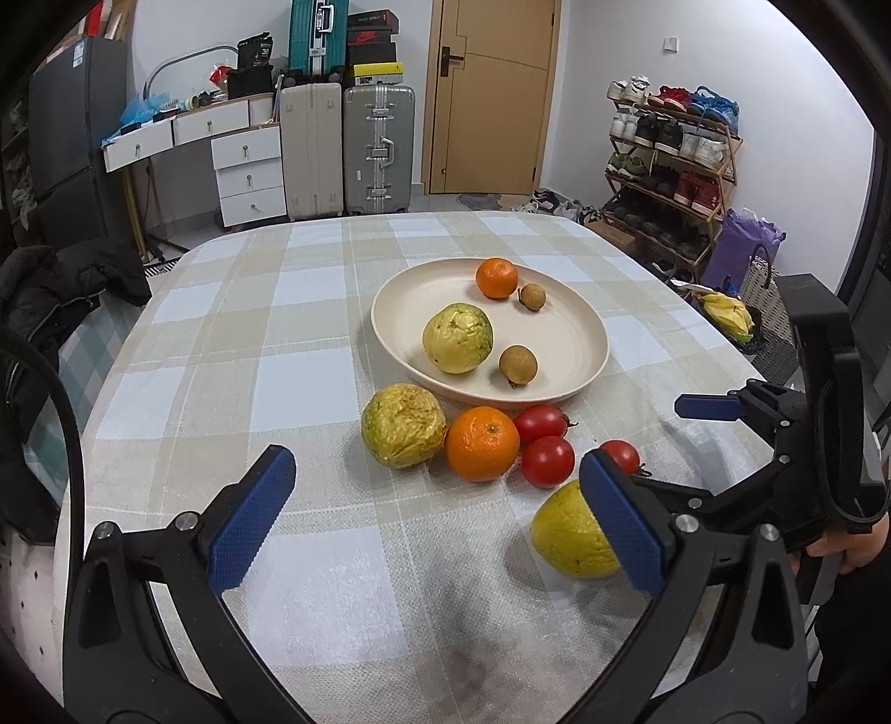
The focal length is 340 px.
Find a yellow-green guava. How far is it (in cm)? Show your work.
Location: (458, 337)
Opposite edges: (431, 361), (487, 316)
Size in the image = √((487 - 431)² + (361 - 316)²) = 72 px
Physical size ≈ 5.9 cm
Distance from the camera = focal length · physical size / size in the image = 340 · 5.9 / 72 = 27.9 cm
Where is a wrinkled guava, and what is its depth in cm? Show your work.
Location: (402, 425)
Opposite edges: (385, 386), (419, 463)
Size in the image = √((419 - 385)² + (463 - 386)²) = 84 px
Physical size ≈ 5.4 cm
Distance from the camera = focal length · physical size / size in the image = 340 · 5.4 / 84 = 21.9 cm
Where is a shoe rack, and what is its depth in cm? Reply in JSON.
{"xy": [669, 167], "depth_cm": 148.7}
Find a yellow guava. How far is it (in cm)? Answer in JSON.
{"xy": [568, 532], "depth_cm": 15.0}
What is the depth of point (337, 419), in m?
0.257
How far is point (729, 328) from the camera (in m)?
0.753
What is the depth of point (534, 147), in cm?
302.6
